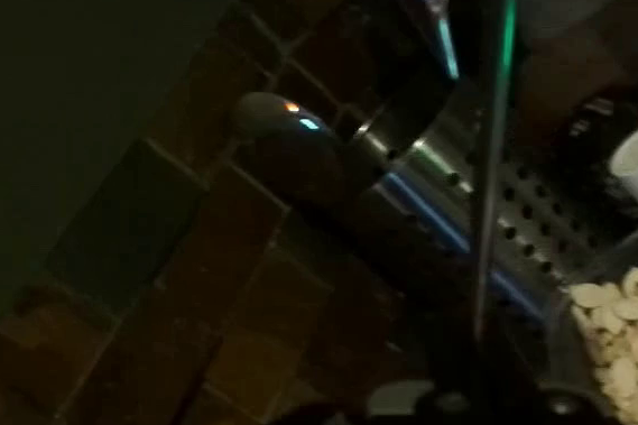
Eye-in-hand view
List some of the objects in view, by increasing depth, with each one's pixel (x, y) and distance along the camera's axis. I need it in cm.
1. pumpkin seed: [622, 377], 40.2 cm
2. pumpkin seed: [584, 295], 42.9 cm
3. metal utensil holder: [416, 158], 43.4 cm

